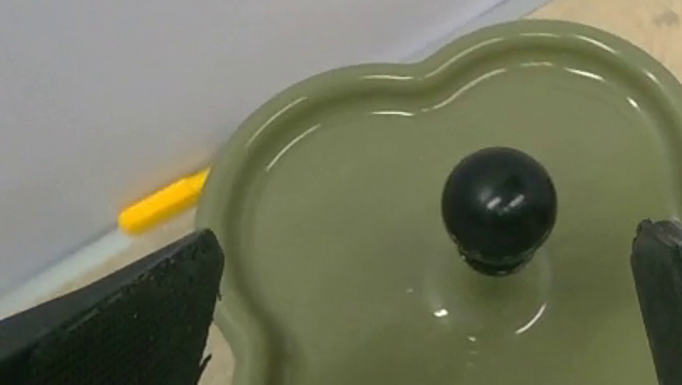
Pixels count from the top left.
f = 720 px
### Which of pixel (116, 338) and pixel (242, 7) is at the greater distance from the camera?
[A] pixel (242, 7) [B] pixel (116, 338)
A

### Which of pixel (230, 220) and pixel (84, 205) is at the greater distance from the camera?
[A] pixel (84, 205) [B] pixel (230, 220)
A

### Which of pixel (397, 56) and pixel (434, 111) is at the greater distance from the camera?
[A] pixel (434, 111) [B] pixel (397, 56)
B

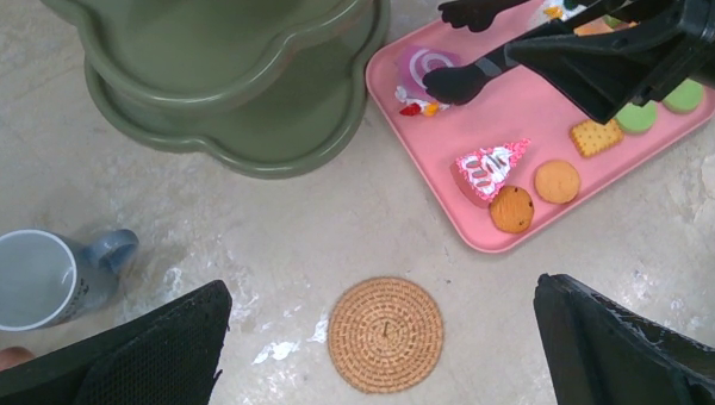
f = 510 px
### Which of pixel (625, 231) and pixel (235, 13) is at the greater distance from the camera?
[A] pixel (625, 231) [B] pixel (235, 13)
A

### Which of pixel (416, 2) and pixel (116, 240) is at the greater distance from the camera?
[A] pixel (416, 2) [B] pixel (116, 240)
A

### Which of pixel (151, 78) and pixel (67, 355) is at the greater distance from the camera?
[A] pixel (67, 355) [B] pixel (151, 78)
B

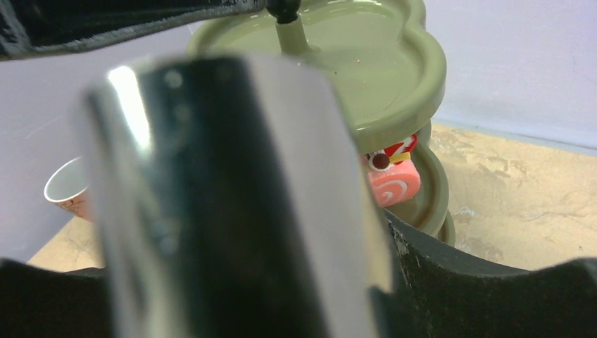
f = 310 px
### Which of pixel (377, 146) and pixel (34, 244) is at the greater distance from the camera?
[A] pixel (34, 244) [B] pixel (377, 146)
A

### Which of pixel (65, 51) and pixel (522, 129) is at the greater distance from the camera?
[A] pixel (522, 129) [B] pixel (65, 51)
A

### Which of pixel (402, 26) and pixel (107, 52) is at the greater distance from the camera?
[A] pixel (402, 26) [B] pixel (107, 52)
B

